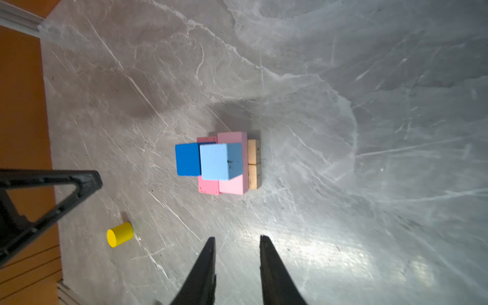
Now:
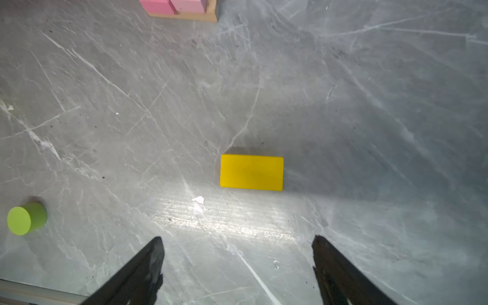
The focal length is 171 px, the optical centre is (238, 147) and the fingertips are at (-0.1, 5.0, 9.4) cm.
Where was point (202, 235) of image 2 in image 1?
out of view
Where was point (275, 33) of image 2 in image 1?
[320, 197]
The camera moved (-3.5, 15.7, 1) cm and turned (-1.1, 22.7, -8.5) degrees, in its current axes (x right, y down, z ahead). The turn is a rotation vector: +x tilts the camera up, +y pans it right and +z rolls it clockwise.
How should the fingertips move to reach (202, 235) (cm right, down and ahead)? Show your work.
Same point in image 1: out of view, so can't triangulate
Depth ~ 18.6 cm
Right of the camera ~ -3.9 cm
Down from the camera ~ 9.0 cm
From the fingertips = (right, down, depth) - fingertips = (-3.9, 9.0, 18.6) - (-0.1, 5.0, 9.4) = (-3.8, 4.0, 9.2) cm
Between the fingers? no
